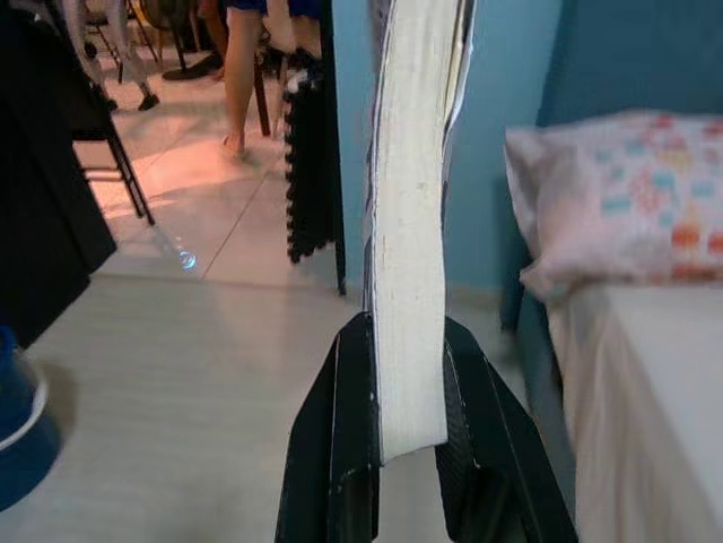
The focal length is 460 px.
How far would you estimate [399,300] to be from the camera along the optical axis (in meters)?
0.079

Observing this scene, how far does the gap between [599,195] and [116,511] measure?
98.3cm

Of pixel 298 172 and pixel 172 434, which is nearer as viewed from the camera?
pixel 172 434

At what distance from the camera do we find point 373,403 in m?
0.073

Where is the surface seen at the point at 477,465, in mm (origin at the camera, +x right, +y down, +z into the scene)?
(16, 28, 66)

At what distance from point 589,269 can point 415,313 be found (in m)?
0.641

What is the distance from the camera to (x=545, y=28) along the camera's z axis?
845 mm

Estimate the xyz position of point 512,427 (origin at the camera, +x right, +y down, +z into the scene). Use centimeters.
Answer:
(2.3, 2.5, 7.1)

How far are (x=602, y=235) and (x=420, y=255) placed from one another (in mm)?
632

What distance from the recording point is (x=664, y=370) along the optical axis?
536 millimetres

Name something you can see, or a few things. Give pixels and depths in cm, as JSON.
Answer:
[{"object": "thick white-paged book", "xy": [411, 227], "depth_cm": 8.1}]

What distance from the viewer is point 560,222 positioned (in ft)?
2.207

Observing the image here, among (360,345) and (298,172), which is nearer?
(360,345)

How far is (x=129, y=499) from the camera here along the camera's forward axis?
861mm

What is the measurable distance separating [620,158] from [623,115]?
0.698ft

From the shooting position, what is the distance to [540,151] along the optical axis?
31.67 inches

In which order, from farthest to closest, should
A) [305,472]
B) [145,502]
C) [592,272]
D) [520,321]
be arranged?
[520,321] > [145,502] > [592,272] > [305,472]

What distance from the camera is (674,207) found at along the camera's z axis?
61.0cm
